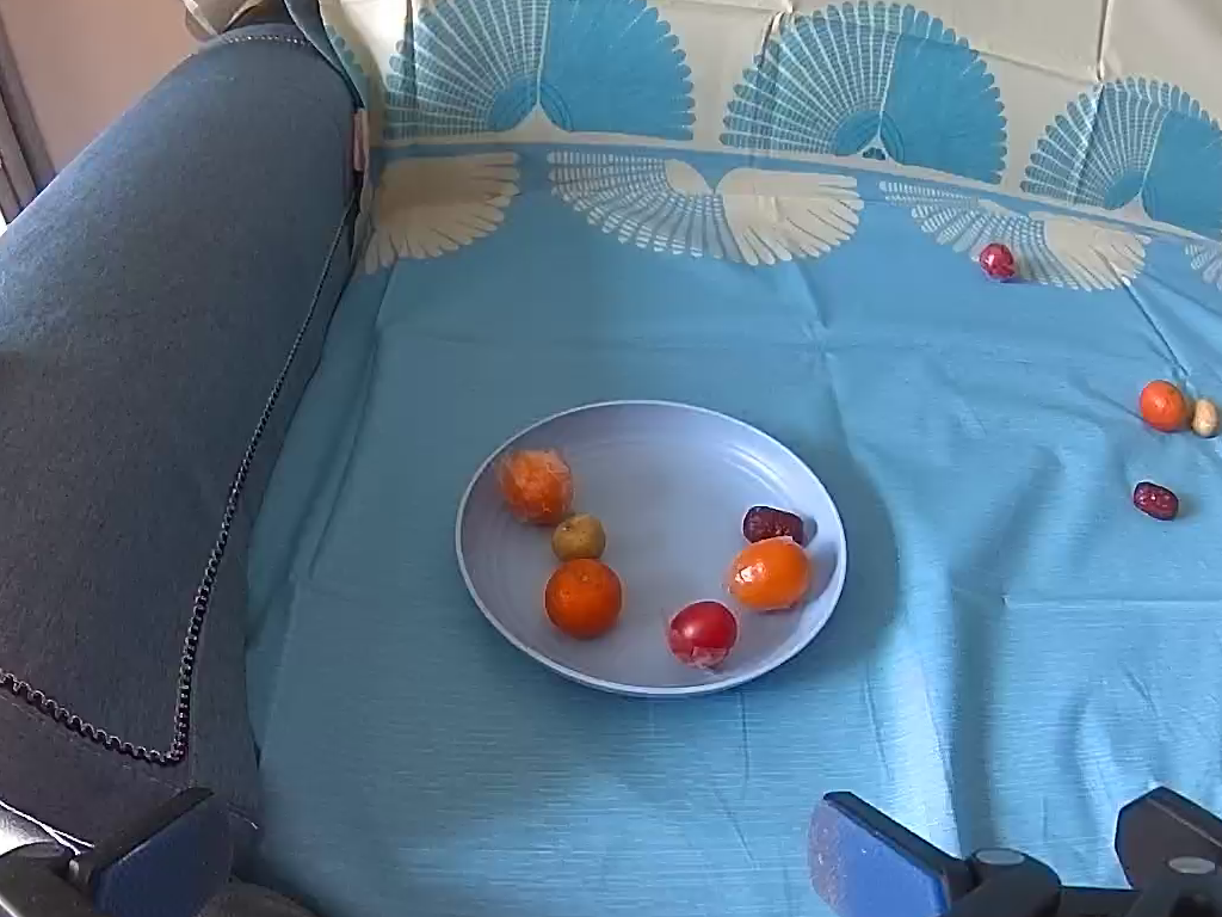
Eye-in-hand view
**Give me the width of the pale blue plate near [667, 473], please.**
~198 mm

**closest to cam between the blue cloth near [1025, 656] and the pale blue plate near [667, 473]?**
The blue cloth

**If you measured straight from the pale blue plate near [667, 473] to the blue cloth near [1025, 656] with a ruler, what would you get?**
~221 mm

